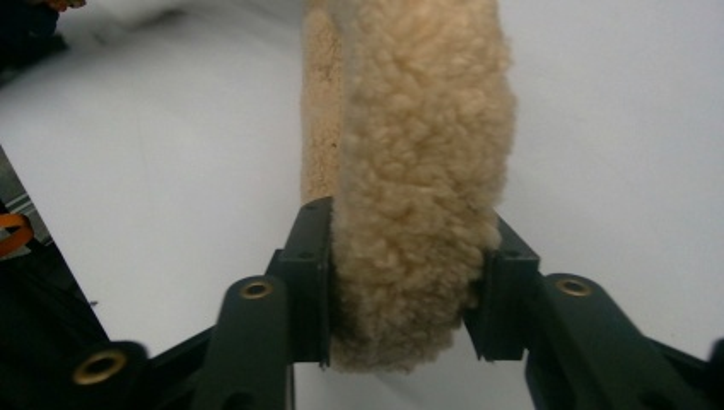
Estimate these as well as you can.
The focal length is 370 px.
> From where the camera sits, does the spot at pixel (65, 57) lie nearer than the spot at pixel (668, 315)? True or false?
false
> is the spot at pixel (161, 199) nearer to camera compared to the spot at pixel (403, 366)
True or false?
false
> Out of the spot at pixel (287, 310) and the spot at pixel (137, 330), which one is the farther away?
the spot at pixel (137, 330)
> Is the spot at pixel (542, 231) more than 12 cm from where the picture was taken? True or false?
true
